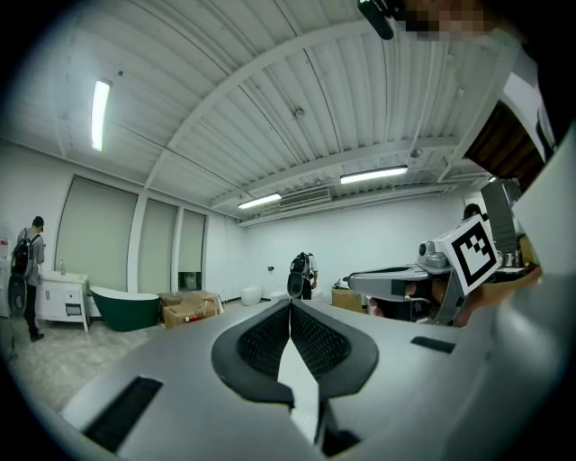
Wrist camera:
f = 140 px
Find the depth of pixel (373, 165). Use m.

about 2.217 meters

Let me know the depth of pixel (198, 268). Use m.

about 3.264 meters

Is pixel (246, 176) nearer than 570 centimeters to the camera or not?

yes

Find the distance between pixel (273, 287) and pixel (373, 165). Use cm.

about 405.0 centimeters

